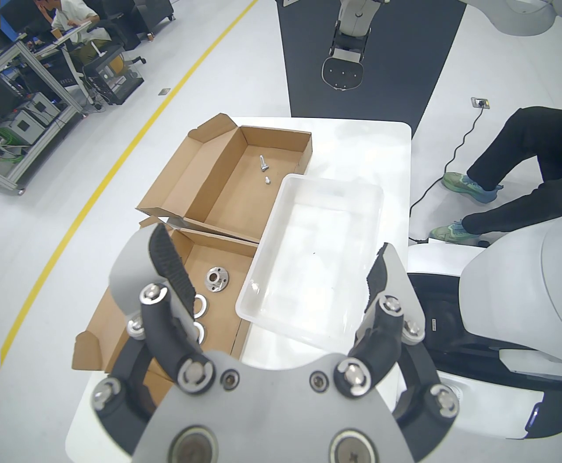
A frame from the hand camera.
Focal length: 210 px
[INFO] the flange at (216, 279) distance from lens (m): 0.47
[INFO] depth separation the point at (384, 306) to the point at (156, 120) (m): 1.98
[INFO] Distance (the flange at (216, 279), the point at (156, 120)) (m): 2.29
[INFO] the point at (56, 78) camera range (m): 2.20
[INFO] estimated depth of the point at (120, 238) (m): 1.48
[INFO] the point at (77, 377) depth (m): 1.11
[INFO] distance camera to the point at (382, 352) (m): 0.07
